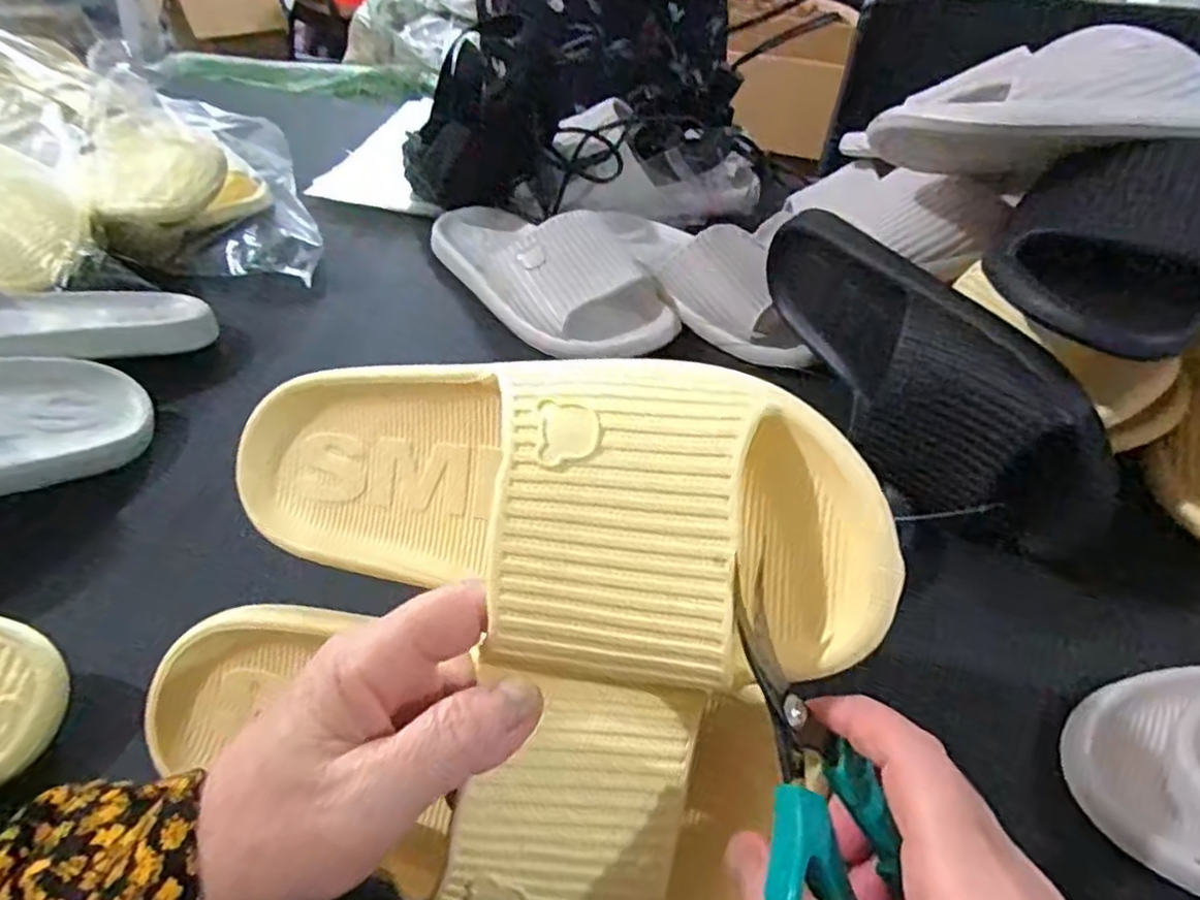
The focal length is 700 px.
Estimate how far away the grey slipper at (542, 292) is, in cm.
59.1
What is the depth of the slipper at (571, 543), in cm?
24.9
